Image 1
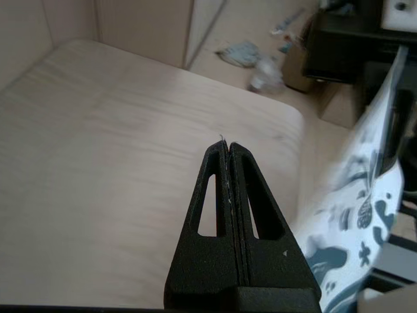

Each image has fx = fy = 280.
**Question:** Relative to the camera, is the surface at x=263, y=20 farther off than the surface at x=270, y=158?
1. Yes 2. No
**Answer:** 1

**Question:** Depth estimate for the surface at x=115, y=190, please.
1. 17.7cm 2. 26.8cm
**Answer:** 2

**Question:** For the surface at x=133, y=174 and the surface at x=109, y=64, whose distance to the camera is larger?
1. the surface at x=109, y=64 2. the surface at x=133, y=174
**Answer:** 1

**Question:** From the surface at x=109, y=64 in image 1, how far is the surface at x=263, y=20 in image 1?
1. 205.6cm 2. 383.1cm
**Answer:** 1

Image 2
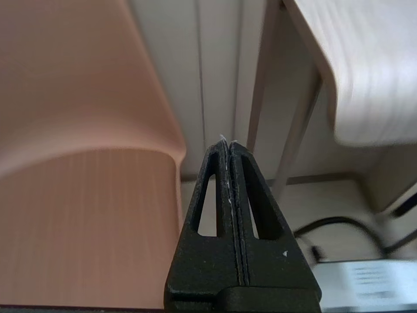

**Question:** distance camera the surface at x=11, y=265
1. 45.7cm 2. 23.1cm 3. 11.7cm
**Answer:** 1

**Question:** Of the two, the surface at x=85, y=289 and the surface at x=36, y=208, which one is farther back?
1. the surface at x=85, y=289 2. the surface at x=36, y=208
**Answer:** 2

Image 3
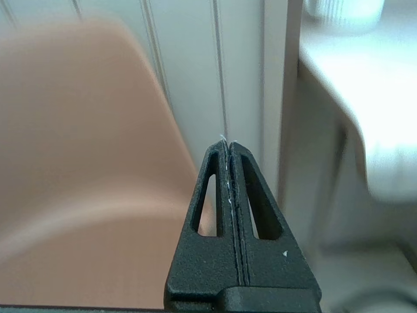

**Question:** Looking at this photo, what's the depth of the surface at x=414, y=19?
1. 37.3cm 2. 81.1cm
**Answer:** 1

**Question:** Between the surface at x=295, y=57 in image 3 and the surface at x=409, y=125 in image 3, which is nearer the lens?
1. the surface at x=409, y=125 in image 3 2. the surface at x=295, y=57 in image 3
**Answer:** 1

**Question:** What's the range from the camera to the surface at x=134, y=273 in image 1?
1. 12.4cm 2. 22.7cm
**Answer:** 2

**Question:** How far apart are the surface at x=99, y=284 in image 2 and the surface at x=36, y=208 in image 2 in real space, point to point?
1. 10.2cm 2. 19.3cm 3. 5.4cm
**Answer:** 2

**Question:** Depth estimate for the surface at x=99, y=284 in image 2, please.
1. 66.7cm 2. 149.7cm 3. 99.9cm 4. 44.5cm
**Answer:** 4

